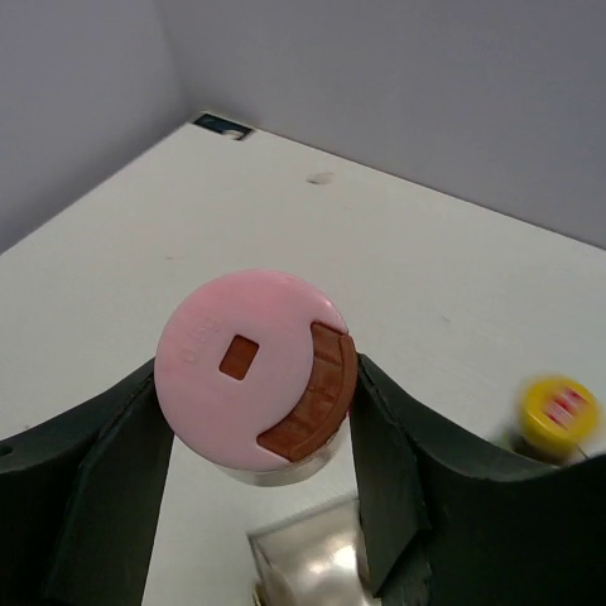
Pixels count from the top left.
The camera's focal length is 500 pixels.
measured depth of the small pink-lidded bottle ... 11.1 cm.
the small pink-lidded bottle width ... 4.5 cm.
